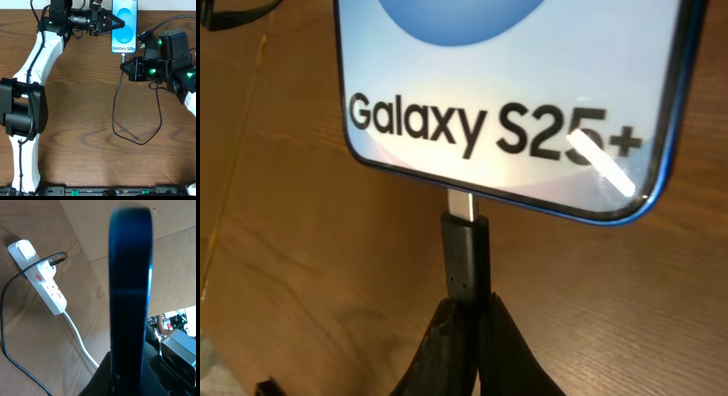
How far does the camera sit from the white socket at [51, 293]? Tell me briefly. The white socket at [51, 293] sits 49.5 cm from the camera.
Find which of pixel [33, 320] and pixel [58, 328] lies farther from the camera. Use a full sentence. Measured from the camera, the farther of pixel [33, 320] and pixel [58, 328] is pixel [58, 328].
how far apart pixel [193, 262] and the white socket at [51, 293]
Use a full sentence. Measured in 3D, the distance from pixel [193, 262] to the white socket at [51, 293] is 65.8 cm.
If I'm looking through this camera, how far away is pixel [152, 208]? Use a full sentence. Seen from the camera, pixel [152, 208] lies at a depth of 70.9 cm.
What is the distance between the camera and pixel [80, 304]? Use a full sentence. The estimated depth of pixel [80, 304] from the camera is 69.0 cm.
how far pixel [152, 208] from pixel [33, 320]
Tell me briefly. From pixel [152, 208] to pixel [33, 320] it is 62.5 cm.
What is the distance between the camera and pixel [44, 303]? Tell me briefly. The distance between the lens and pixel [44, 303] is 50.3 cm.
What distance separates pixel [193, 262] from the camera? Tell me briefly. The image puts pixel [193, 262] at a depth of 77.7 cm.
